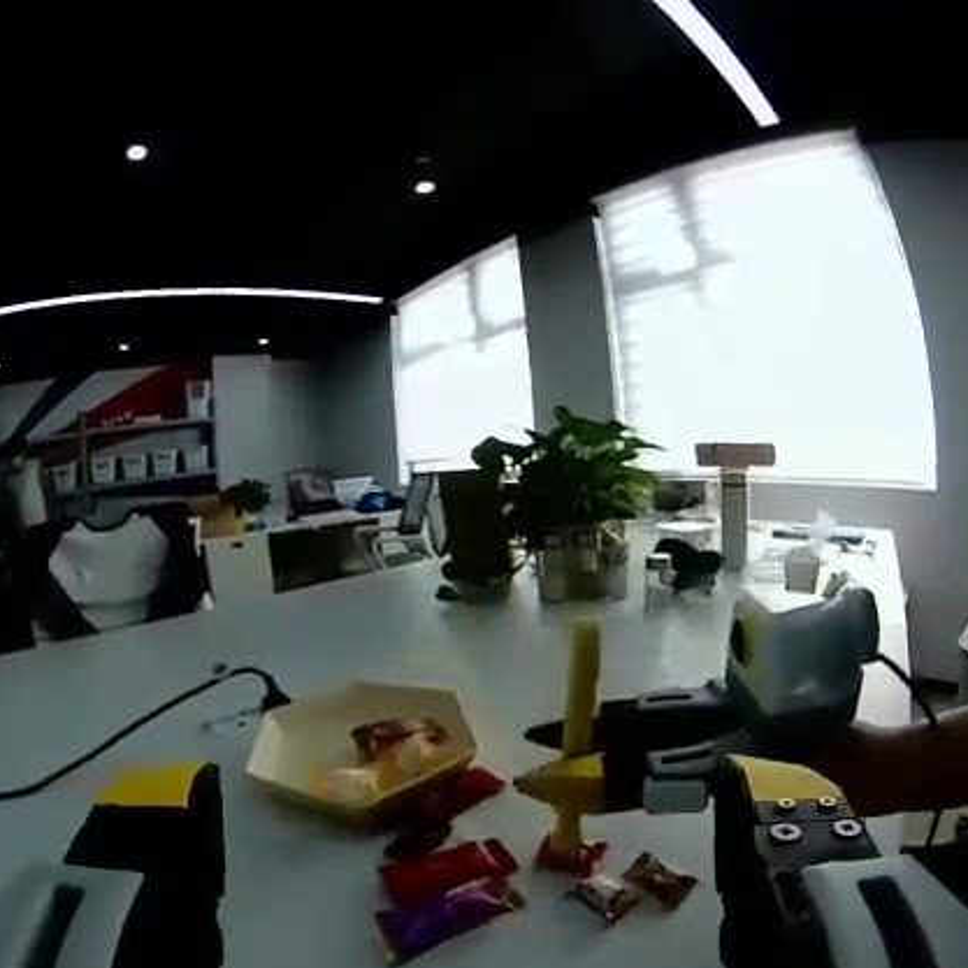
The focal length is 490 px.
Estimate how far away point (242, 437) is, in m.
4.52
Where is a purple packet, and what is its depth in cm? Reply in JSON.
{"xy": [414, 929], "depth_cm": 20.7}
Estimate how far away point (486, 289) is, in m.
3.19
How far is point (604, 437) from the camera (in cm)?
91.2
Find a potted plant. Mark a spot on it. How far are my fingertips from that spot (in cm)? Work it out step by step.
Where the fingertips would meet: pixel (462, 739), depth ≈ 12.4 cm
Potted plant: pixel (574, 486), depth ≈ 88.3 cm
Ahead = object depth - fingertip depth = 88.3 - 12.4 = 75.9 cm
Right of the fingertips ≈ 19.2 cm
Down from the fingertips ≈ -17.1 cm
Total distance = sqrt(ahead^2 + right^2 + down^2) = sqrt(75.9^2 + 19.2^2 + (-17.1)^2) = 80.1 cm
